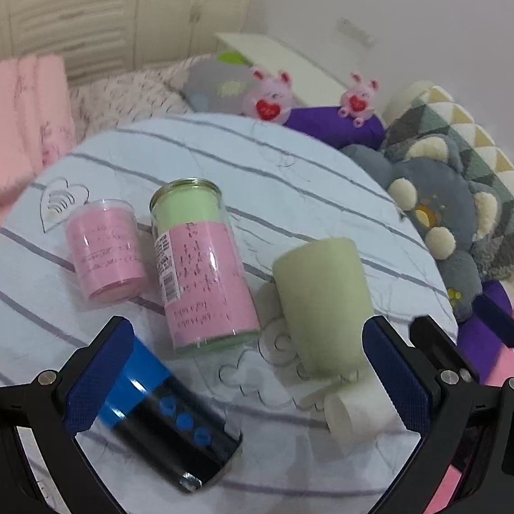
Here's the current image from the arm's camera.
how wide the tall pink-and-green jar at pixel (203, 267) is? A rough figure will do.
That'd be about 6 centimetres.
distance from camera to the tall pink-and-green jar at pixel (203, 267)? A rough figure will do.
Close to 18 centimetres.
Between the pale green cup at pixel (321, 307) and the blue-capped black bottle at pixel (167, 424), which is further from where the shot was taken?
The pale green cup is further away.
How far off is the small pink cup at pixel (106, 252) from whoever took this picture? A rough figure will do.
18 centimetres, roughly.
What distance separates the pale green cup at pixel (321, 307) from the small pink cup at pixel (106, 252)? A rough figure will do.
The distance is about 16 centimetres.
